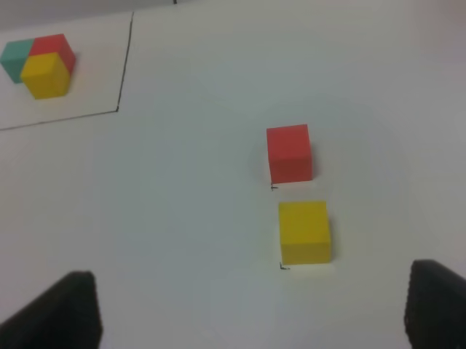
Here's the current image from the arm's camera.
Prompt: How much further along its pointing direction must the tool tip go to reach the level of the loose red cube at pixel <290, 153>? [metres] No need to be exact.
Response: The along-axis distance from the fingertips to the loose red cube at pixel <290, 153> works out to 0.29 metres.

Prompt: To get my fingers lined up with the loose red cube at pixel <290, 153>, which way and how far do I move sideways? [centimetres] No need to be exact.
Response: Compared with the fingertips, the loose red cube at pixel <290, 153> sits off to the side by 5 centimetres right.

